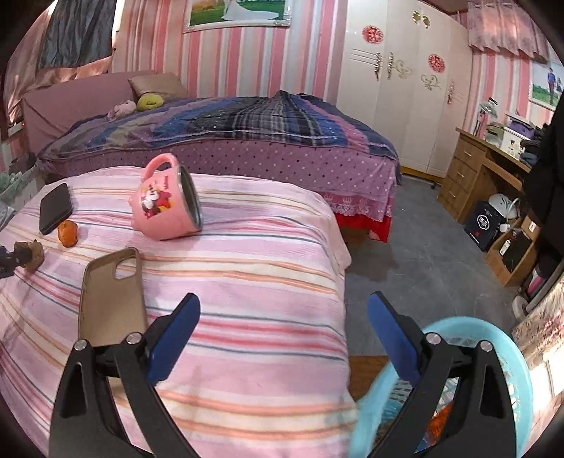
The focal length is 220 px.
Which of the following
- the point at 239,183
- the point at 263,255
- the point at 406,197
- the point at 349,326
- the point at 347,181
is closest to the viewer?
the point at 263,255

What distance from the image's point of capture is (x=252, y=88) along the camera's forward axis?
2192mm

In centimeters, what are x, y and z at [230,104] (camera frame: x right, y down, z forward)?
(-33.2, -79.8, 117.7)

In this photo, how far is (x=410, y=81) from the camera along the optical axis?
1.49 metres

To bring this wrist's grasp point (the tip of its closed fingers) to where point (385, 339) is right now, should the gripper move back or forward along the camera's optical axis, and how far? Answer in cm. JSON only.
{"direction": "back", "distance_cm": 4.4}

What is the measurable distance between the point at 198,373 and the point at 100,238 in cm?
22.1

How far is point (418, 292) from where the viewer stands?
81.4cm

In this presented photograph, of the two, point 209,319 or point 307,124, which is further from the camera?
point 307,124

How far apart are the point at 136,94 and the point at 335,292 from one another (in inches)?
105.00

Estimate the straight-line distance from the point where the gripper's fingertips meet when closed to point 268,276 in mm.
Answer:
64

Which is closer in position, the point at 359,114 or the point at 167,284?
the point at 167,284

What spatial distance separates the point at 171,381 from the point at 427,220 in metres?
1.69

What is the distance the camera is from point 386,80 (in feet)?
5.04

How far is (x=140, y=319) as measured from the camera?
0.462ft

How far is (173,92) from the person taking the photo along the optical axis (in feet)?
6.28

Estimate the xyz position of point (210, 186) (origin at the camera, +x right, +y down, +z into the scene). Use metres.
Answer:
(-0.107, -0.067, 0.306)

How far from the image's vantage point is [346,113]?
1.80 m

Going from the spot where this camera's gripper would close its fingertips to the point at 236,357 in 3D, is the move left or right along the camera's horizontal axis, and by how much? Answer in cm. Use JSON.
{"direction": "left", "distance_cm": 3.3}

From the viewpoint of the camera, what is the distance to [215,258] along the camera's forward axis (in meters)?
0.20

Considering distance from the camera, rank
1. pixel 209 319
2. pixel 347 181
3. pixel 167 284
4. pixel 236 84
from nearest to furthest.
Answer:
pixel 209 319 → pixel 167 284 → pixel 347 181 → pixel 236 84

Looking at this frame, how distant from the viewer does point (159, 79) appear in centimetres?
178.7

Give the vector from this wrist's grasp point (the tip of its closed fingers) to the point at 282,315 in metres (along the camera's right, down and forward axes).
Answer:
(-0.001, 0.029, 0.033)

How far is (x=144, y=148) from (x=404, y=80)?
2251mm

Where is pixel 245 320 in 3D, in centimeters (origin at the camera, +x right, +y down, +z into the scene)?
(-2.9, 6.8, 15.5)

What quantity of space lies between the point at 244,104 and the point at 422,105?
1.80m

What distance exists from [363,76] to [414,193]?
3.935ft

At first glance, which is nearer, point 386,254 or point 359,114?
point 386,254
